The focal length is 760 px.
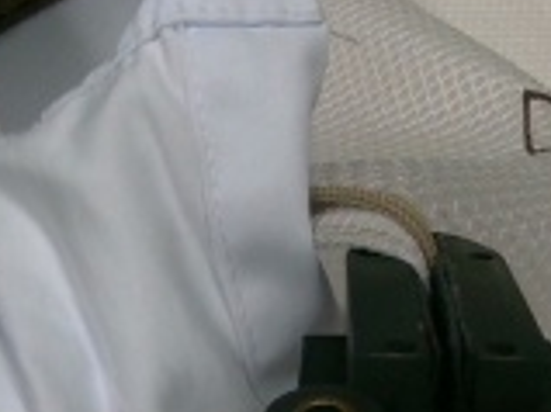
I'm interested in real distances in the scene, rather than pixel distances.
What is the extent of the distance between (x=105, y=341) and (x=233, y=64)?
4.4 centimetres

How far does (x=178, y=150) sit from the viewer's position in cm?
11.3

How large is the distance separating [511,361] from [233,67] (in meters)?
0.06

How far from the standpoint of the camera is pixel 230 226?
0.11 m

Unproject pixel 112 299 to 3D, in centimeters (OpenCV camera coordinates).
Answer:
(-2.2, 1.3, 10.4)

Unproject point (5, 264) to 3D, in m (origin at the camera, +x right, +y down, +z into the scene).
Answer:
(-0.035, 0.008, 0.102)

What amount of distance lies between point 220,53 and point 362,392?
5.7 centimetres

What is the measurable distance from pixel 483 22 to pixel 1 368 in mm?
226

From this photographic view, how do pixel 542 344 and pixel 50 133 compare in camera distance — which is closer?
pixel 542 344

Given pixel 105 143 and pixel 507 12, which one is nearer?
pixel 105 143

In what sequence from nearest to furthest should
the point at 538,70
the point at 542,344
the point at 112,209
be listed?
1. the point at 542,344
2. the point at 112,209
3. the point at 538,70

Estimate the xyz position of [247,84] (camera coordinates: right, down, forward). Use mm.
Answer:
(-4, -18, 115)

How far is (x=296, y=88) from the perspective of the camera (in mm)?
117

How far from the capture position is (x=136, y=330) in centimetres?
10.3

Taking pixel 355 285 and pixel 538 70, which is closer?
pixel 355 285

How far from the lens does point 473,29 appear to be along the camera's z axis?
10.81 inches

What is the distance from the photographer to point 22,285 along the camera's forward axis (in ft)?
0.33

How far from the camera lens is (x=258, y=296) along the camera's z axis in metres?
0.11

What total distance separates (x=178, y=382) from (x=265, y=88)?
45 mm

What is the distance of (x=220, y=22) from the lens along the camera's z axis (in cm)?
11.4

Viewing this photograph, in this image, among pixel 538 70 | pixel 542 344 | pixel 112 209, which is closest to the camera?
pixel 542 344

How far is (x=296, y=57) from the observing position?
4.62 inches

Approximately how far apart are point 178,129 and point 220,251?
0.02 metres
